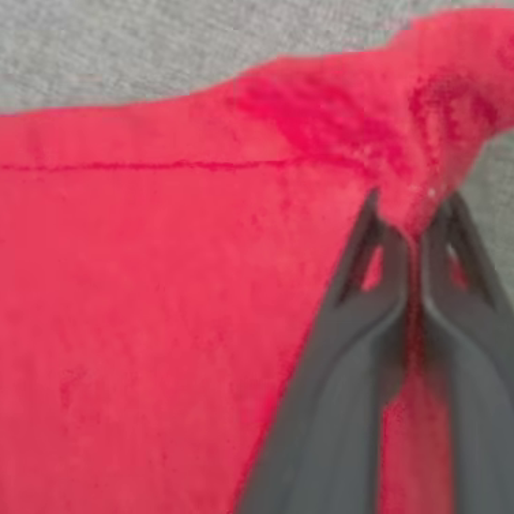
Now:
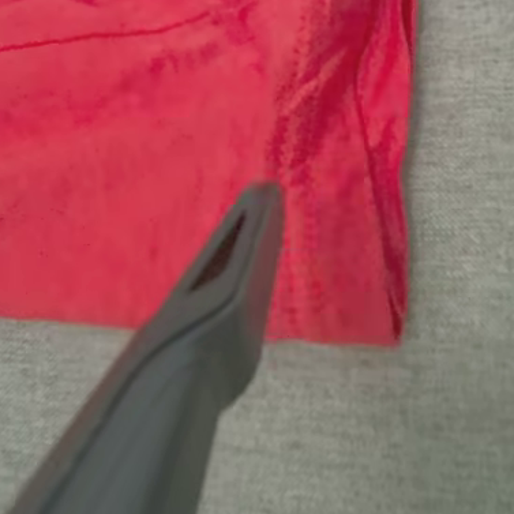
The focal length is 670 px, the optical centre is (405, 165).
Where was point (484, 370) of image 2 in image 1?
out of view
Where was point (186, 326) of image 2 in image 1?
on the gripper
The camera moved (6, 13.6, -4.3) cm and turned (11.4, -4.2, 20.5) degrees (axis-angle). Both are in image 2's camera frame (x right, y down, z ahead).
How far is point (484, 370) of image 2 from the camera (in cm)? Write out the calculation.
Same point in image 1: out of view, so can't triangulate
Depth ≈ 13.5 cm
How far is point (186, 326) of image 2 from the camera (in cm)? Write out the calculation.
Same point in image 1: it moves with the camera, so can't triangulate
Depth ≈ 7.9 cm
